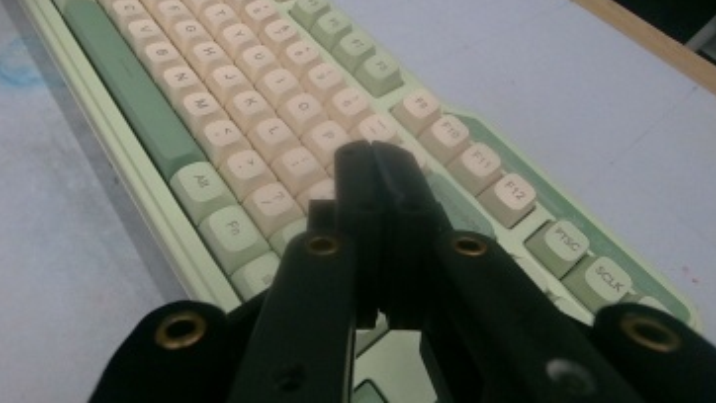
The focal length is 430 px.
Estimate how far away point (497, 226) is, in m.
0.174
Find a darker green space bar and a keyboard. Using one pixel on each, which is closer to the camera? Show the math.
Darker green space bar: pixel (171, 149), depth: about 16.9 cm
Keyboard: pixel (230, 78), depth: about 19.6 cm
Compare the depths: 16.9 < 19.6
Closer: darker green space bar
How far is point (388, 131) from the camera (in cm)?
18.7
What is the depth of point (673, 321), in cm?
6.0
